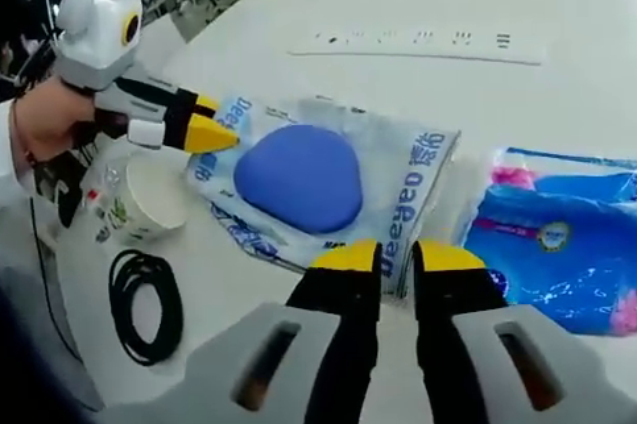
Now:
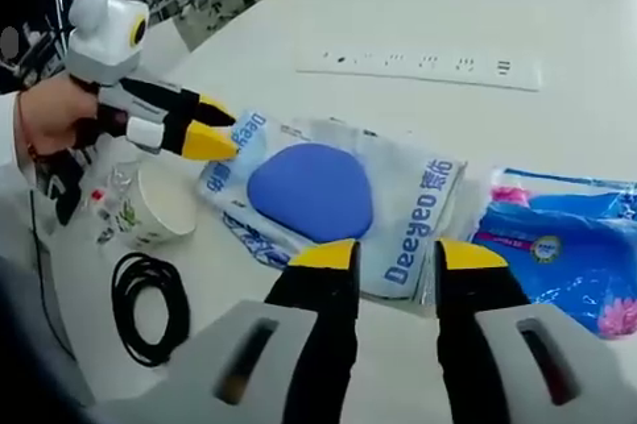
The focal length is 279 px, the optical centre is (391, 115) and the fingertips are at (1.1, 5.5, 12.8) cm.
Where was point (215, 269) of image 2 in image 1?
[205, 263]
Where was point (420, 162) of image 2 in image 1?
[409, 137]
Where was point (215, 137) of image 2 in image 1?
[216, 129]
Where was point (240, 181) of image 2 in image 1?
[227, 169]
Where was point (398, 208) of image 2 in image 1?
[388, 190]
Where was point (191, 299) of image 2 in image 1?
[183, 295]
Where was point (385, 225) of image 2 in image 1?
[374, 210]
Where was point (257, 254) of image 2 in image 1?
[245, 246]
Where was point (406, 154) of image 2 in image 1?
[396, 130]
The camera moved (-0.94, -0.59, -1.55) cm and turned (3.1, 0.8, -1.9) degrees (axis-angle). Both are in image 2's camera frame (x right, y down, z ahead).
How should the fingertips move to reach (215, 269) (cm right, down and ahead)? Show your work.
Match in image 1: (205, 263)
Lens distortion: too large to triangulate
Depth ≈ 16.1 cm
Right of the camera ≈ -13.8 cm
Down from the camera ≈ 12.2 cm
Offset = (right, down, depth) - fingertips = (-13.8, 12.2, 16.1) - (1.1, 5.5, 12.8) = (-14.9, 6.7, 3.3) cm
Between the fingers? no
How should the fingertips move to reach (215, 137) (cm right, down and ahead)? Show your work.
Match in image 1: (216, 129)
Lens distortion: too large to triangulate
Depth ≈ 18.5 cm
Right of the camera ≈ -13.7 cm
Down from the camera ≈ 1.8 cm
Offset = (right, down, depth) - fingertips = (-13.7, 1.8, 18.5) - (1.1, 5.5, 12.8) = (-14.8, -3.7, 5.7) cm
Between the fingers? no
